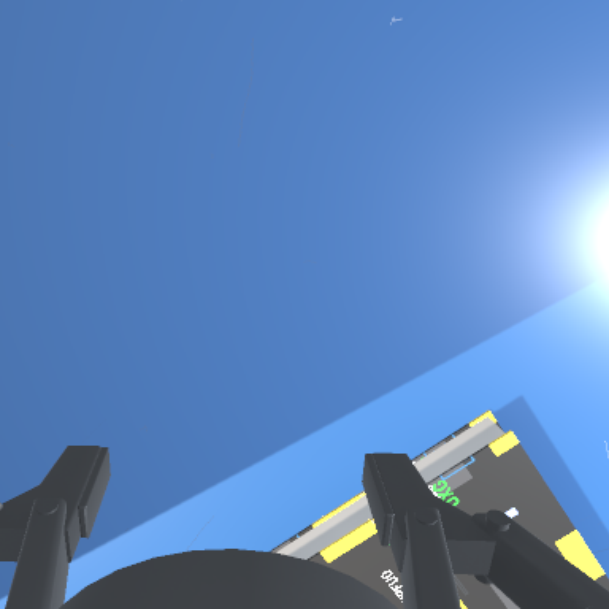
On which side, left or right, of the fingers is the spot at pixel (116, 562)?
Going by the photo, left.
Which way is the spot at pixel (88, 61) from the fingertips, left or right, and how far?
That's 4.9 centimetres left.
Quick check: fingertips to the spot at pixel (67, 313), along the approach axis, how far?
6.5 centimetres in the pointing direction.
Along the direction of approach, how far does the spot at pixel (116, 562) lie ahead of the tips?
The spot at pixel (116, 562) is 5.8 centimetres ahead.
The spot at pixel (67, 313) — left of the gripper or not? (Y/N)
Y
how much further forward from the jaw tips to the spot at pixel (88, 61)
7.3 centimetres in the pointing direction.
